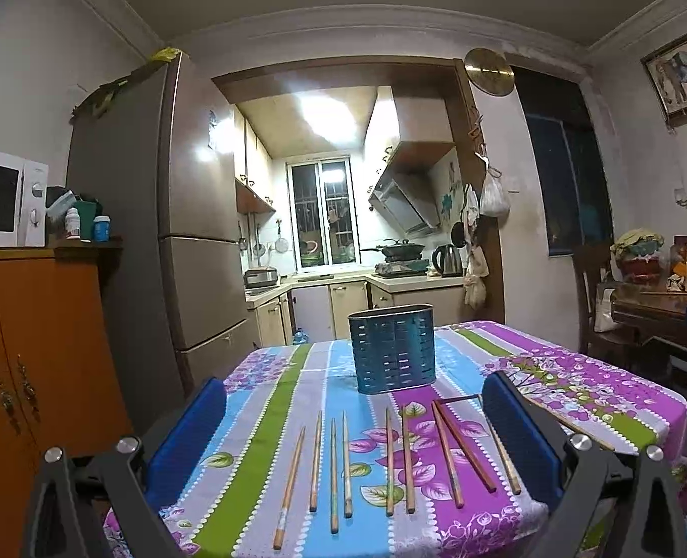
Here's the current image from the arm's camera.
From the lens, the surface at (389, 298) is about 187.1cm away.
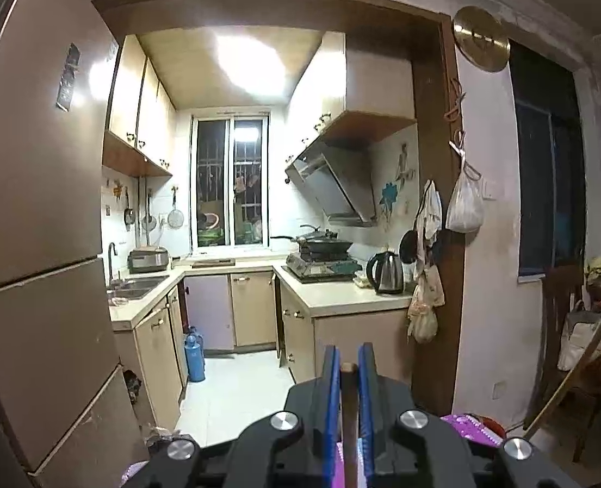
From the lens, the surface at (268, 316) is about 280.8cm away.
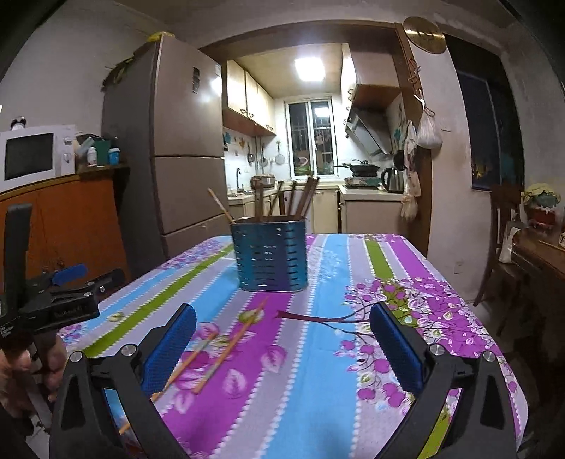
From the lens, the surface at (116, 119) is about 79.7cm away.
